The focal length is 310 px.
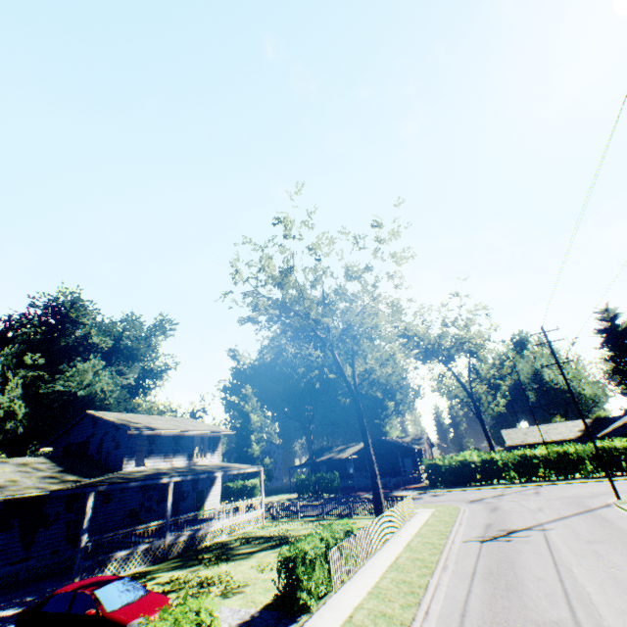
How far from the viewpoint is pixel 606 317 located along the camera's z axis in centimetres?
5678

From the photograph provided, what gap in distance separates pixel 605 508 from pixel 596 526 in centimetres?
478

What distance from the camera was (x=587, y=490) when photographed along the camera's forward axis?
24.8m

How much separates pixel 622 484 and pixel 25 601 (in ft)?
131

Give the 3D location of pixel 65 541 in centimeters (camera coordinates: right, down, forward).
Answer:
(-1492, 1368, 1883)

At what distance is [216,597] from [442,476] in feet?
106

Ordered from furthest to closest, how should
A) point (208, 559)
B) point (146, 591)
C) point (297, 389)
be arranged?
point (297, 389), point (208, 559), point (146, 591)

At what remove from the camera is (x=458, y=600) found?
9.82 metres

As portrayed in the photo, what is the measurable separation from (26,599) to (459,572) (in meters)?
19.5

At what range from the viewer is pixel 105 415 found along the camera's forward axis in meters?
25.8

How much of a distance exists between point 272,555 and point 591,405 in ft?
266

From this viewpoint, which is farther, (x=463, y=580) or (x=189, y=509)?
(x=189, y=509)

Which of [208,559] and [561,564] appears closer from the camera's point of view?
[561,564]

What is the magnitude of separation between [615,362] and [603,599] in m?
65.6

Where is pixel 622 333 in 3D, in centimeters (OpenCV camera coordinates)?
(5407, 351, 5484)

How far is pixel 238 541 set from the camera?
2147 centimetres

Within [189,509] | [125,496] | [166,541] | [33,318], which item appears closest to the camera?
[166,541]

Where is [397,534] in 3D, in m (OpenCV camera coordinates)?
(4.81, 12.67, 17.98)

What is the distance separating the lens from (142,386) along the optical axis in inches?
1748

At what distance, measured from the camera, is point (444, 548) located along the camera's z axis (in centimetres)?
1457

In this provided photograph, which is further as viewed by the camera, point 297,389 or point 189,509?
point 297,389

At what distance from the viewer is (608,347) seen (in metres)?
54.1

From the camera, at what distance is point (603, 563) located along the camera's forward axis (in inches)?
439
